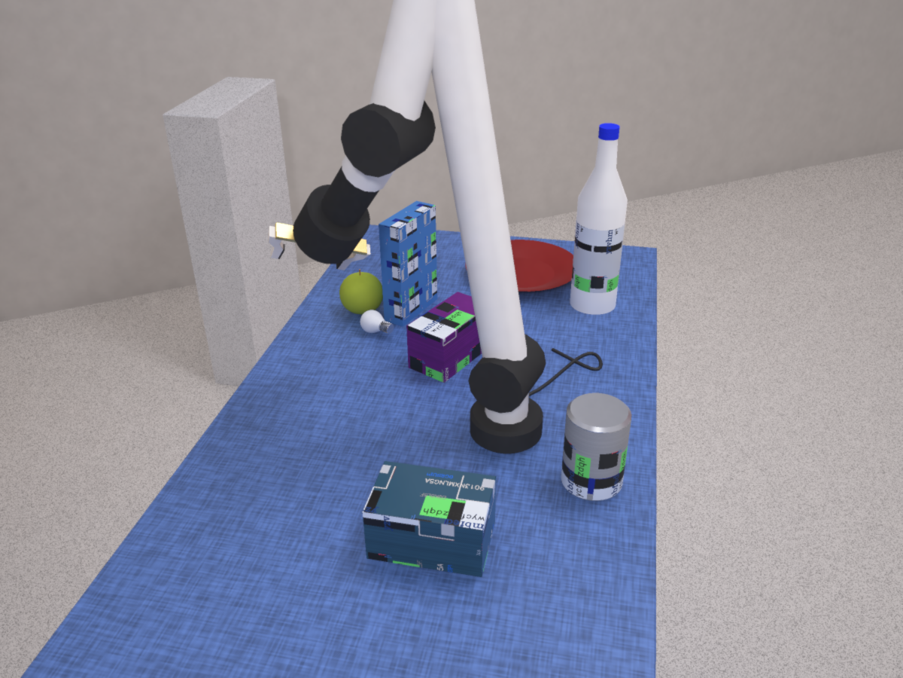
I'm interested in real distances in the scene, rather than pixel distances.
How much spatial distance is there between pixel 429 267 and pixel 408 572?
23.00 inches

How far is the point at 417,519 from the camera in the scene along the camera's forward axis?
845mm

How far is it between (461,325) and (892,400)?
2104mm

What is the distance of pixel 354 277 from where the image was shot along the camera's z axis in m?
1.32

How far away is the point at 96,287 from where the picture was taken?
3.26 metres

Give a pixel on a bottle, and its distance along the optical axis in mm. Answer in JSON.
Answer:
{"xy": [599, 230], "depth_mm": 1260}

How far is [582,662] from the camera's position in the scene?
0.78 metres

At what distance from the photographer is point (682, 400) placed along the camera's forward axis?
269.7 cm

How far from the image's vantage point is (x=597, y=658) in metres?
0.78

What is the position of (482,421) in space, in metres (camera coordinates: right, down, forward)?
(0.040, 0.105, 1.042)

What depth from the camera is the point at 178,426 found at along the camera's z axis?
2605 millimetres

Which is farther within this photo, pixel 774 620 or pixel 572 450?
pixel 774 620

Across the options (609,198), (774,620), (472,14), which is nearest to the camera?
(472,14)

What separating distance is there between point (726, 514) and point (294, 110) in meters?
2.19

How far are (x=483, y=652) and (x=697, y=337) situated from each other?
2423mm

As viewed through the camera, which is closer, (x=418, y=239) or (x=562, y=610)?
(x=562, y=610)

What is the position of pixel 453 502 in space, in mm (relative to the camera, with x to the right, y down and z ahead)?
(2, 173, 866)

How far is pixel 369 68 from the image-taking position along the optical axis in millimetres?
3271
